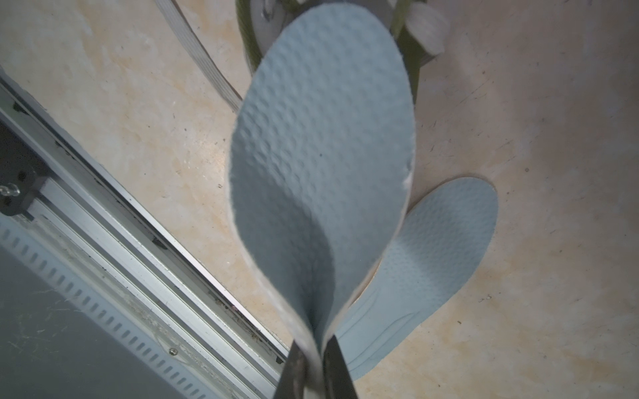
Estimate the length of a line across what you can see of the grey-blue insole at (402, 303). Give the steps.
Actual span: about 23.2 cm
Endpoints: (356, 378), (480, 179)
Span in the image = sqrt((480 - 356)^2 + (378 - 179)^2) = 234 px
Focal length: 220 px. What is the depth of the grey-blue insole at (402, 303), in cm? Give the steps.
Depth = focal length * actual span / span in the image = 220 * 23.2 / 234 = 21.8 cm
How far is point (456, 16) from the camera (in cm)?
15.7
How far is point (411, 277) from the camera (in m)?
0.214
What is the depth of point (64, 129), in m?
0.207
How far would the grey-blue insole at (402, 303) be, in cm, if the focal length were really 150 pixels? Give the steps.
Depth = focal length * actual span / span in the image = 150 * 23.2 / 234 = 14.9 cm
